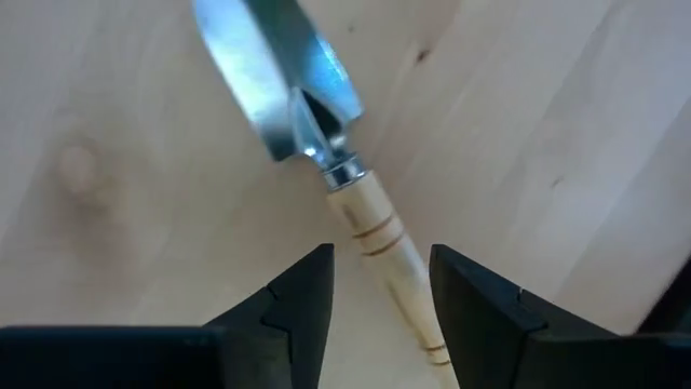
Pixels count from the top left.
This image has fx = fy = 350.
how far away is the metal blade located at (293, 98) from the camera in this shot

roughly 4.2 inches

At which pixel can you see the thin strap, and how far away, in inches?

I can't see the thin strap here.

The surface at (123, 319) is less than 6.4 inches from camera, true? (yes/no)

yes

What's the distance to the wooden handle located at (373, 231) from the camera position?

roughly 4.4 inches

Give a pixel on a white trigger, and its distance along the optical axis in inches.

I don't see any white trigger in this image.

Give the depth of the surface at (607, 304) relative to the camera.

roughly 5.8 inches

